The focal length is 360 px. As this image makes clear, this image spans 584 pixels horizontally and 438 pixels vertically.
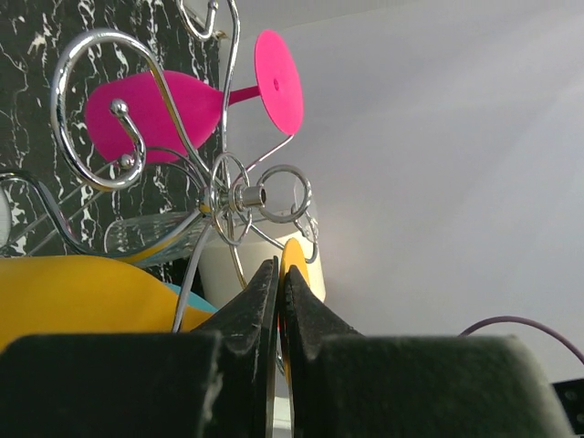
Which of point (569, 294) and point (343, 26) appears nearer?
point (569, 294)

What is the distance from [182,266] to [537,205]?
68.9 cm

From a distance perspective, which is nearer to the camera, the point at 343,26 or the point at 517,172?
the point at 517,172

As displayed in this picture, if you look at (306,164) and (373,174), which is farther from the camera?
(306,164)

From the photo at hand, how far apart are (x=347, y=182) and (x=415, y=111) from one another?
207mm

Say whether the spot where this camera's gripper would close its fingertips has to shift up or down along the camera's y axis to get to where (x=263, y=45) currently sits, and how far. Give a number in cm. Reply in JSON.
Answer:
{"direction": "up", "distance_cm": 13.9}

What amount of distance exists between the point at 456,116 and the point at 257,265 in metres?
0.508

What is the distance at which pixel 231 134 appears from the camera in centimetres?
91.1

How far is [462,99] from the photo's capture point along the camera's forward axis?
726mm

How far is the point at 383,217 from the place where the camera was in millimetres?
779

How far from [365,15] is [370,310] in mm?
667

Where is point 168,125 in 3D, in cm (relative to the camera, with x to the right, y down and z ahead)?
(-9.2, -7.5, 27.8)

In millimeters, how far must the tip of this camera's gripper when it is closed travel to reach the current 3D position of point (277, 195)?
729

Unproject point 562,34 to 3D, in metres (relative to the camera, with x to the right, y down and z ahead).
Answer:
(0.526, -0.355, 0.671)

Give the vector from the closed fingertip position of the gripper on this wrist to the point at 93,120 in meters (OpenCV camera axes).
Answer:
(-0.157, -0.102, 0.144)

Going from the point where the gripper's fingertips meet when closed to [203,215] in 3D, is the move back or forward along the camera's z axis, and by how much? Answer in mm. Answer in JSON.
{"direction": "forward", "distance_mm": 70}

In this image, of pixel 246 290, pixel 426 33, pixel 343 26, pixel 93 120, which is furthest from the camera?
pixel 343 26

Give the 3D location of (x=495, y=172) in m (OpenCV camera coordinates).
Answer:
(0.413, -0.096, 0.698)

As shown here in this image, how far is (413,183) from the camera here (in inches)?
29.78

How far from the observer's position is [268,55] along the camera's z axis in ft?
0.822

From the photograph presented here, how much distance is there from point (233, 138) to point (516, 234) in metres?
0.666

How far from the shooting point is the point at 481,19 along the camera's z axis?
2.365 ft

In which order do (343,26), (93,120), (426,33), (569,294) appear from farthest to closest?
(343,26) → (426,33) → (569,294) → (93,120)

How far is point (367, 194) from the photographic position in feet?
2.605

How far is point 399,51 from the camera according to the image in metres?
0.778

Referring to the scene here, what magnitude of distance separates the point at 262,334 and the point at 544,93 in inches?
32.43

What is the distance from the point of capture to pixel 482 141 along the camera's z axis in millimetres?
708
